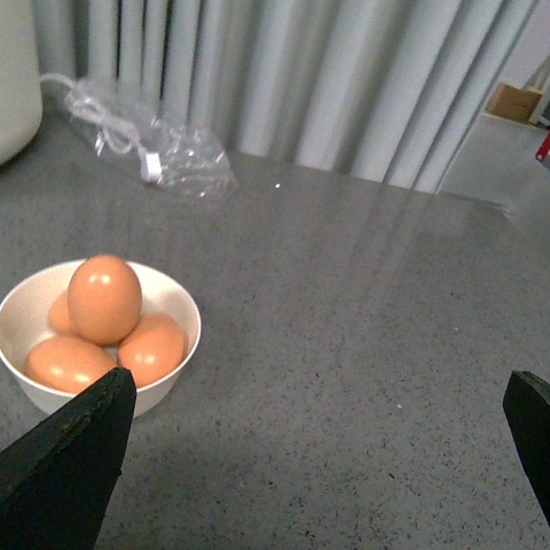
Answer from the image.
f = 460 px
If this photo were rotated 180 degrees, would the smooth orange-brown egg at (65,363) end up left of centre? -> No
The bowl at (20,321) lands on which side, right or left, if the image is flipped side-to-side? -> Right
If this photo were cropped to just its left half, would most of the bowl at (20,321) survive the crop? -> Yes
